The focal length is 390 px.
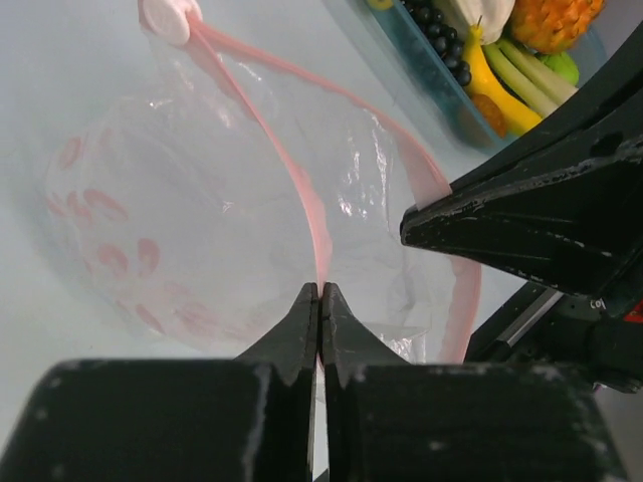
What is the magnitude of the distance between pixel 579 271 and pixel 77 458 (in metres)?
0.176

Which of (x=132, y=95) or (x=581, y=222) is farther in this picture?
(x=132, y=95)

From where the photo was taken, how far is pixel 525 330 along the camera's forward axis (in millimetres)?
530

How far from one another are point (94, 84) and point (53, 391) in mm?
433

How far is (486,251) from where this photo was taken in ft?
0.556

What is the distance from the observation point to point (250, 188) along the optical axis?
408 mm

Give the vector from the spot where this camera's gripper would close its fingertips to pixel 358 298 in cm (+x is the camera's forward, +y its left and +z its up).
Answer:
(28.4, -3.8, -4.2)

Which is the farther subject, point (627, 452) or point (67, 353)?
point (627, 452)

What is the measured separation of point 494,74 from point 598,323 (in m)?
0.340

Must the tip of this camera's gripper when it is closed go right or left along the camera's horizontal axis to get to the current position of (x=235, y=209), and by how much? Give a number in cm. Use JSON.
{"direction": "left", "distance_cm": 9.0}

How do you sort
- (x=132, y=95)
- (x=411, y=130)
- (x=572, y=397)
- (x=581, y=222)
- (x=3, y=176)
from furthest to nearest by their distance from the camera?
(x=411, y=130)
(x=132, y=95)
(x=3, y=176)
(x=581, y=222)
(x=572, y=397)

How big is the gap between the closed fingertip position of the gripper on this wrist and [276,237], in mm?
266

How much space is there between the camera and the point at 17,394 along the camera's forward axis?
337mm

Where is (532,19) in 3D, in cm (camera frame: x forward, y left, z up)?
(45.6, -24.4, 26.4)

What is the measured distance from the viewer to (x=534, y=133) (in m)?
0.150

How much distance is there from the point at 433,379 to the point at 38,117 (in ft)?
1.461

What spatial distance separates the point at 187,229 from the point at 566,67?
513mm

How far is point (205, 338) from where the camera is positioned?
0.396 meters

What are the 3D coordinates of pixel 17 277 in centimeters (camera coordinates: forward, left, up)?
(34.4, 27.2, -3.0)

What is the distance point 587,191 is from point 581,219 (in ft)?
0.043

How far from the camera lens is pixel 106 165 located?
14.94 inches

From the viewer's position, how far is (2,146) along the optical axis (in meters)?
0.349

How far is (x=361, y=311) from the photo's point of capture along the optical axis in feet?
1.423

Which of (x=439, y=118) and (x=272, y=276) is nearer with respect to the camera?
(x=272, y=276)

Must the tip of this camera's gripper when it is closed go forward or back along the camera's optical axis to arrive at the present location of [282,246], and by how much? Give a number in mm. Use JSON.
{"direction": "forward", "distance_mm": 261}

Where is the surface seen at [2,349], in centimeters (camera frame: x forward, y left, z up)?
(33.6, 27.9, -9.1)

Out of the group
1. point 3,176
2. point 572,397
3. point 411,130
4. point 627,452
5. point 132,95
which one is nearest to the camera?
point 572,397
